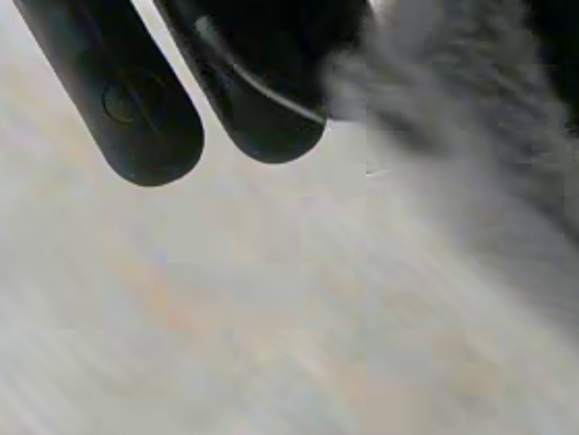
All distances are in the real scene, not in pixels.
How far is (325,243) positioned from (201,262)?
0.089m

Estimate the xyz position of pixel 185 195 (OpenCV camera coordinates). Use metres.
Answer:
(-0.073, -0.016, 0.587)

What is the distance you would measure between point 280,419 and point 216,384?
5.0cm

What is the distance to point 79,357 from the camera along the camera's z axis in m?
0.585

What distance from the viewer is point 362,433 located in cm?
51.8

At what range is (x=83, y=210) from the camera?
607 mm

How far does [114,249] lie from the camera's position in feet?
1.948

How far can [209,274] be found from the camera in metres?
0.569

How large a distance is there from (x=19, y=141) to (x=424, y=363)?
346 mm

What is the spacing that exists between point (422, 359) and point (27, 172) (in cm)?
32.4

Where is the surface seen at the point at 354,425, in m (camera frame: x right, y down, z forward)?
(0.042, 0.131, 0.521)

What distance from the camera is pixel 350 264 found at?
54.2 centimetres

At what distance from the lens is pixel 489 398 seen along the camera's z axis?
0.502 metres

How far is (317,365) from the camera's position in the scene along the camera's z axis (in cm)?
53.5

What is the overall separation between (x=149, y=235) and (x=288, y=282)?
0.357 ft

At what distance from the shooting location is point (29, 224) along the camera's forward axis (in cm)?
61.7

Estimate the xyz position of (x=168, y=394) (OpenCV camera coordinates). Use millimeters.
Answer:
(-80, 118, 561)
